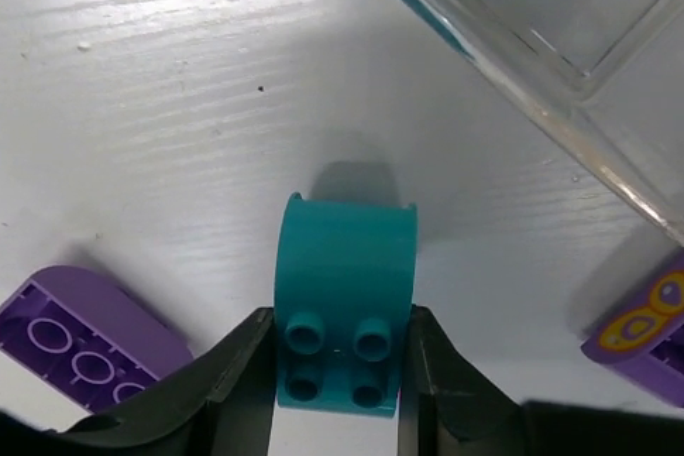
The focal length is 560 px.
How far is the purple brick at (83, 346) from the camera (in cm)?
17.6
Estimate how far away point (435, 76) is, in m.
0.139
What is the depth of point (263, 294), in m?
0.177
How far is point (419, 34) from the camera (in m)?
0.135
